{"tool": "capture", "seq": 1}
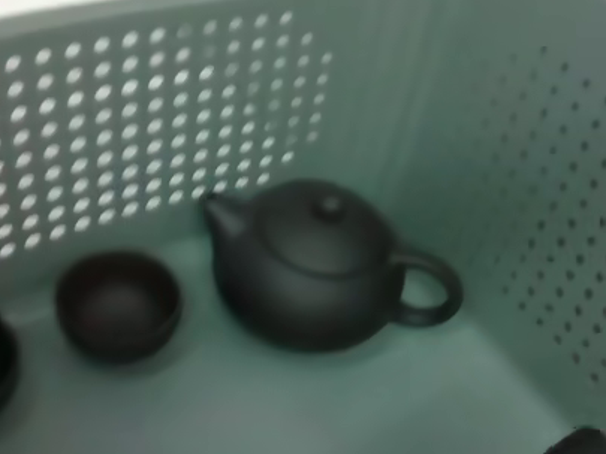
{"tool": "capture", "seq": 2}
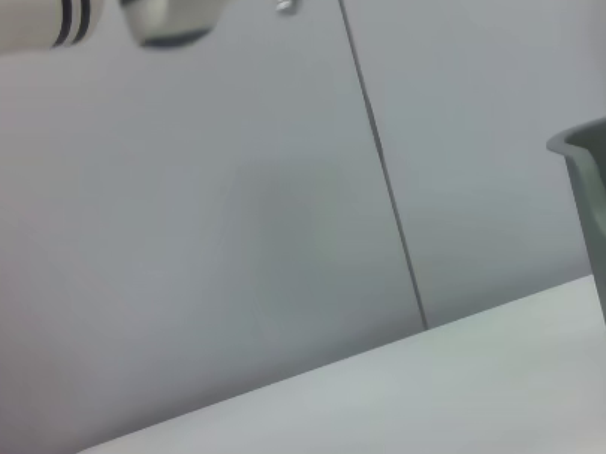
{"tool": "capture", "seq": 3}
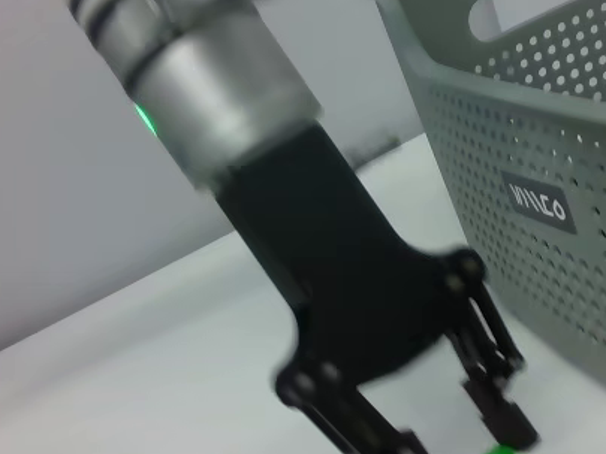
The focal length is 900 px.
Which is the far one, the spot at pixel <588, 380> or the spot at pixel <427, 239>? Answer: The spot at pixel <427, 239>
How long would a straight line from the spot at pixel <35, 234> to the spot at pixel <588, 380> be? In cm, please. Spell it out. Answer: Fifty-five centimetres
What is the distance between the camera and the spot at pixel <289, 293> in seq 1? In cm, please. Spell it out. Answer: Thirty-six centimetres
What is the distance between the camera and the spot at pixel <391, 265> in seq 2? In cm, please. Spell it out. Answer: Eighty-five centimetres
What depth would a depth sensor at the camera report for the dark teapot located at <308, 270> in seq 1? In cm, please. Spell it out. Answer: Thirty-six centimetres
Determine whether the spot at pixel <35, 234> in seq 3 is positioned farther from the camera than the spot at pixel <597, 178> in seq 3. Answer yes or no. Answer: Yes
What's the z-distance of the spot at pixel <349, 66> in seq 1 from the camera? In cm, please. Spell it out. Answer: Thirty-eight centimetres
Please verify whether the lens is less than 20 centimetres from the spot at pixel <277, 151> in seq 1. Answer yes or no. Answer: No
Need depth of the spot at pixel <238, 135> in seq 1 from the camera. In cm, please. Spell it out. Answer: Thirty-eight centimetres
